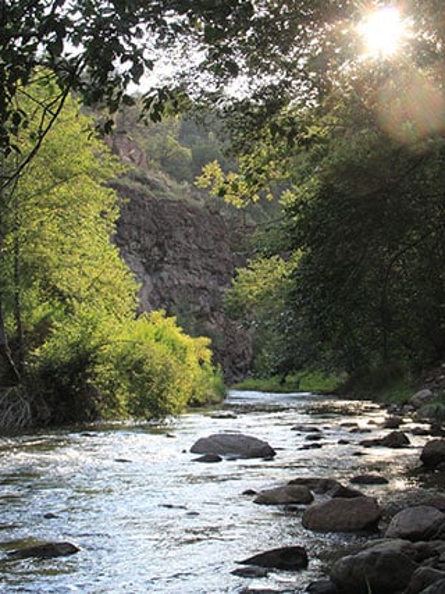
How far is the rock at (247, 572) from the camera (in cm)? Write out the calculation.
Edge pixels: (230, 571), (269, 571)
True size ≈ 32.4 cm
Size in pixels = 269 - 230 = 39 px
Focal length ≈ 810 px
Distance = focal length × true size / size in pixels = 810 × 32.4 / 39 = 672.9 cm
